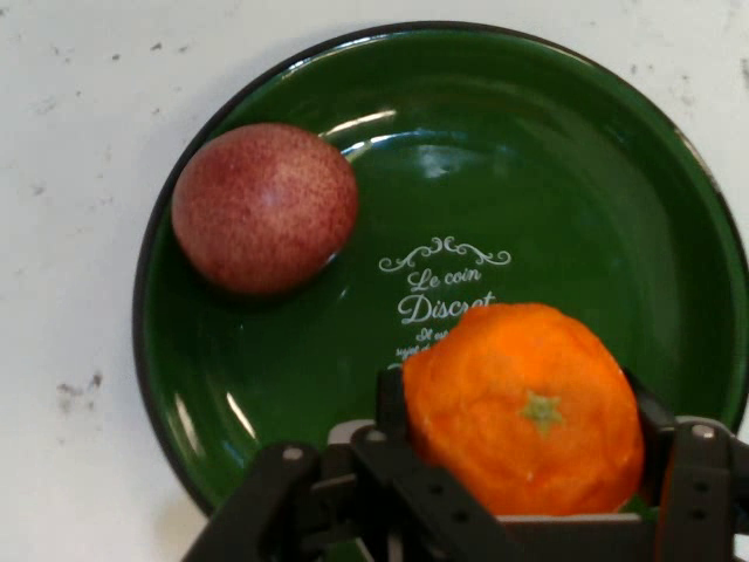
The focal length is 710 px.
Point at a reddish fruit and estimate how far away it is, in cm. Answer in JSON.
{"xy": [266, 207], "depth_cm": 23.5}
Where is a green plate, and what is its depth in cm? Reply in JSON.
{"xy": [655, 211], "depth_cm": 29.0}
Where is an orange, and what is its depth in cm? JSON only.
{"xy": [523, 410], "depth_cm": 14.7}
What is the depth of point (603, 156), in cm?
29.7
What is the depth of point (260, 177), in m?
0.236
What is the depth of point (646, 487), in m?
0.152
